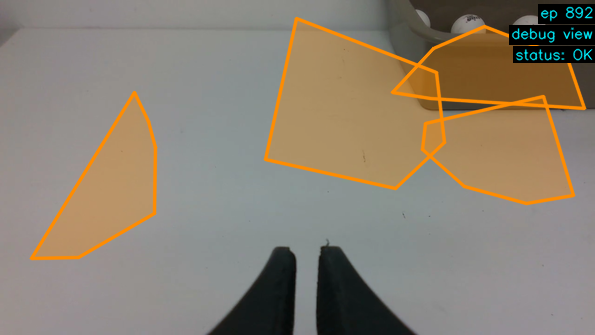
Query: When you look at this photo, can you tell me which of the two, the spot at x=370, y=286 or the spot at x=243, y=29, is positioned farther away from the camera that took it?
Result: The spot at x=243, y=29
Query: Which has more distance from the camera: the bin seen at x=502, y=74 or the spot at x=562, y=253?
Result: The bin seen at x=502, y=74
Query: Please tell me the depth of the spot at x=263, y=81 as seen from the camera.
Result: Roughly 0.456 metres
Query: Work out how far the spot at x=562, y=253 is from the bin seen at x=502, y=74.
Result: Roughly 0.167 metres
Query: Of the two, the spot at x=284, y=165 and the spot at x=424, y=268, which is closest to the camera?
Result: The spot at x=424, y=268
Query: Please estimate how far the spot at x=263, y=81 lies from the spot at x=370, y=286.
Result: Roughly 0.267 metres
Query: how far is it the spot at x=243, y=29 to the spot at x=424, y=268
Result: Roughly 0.398 metres
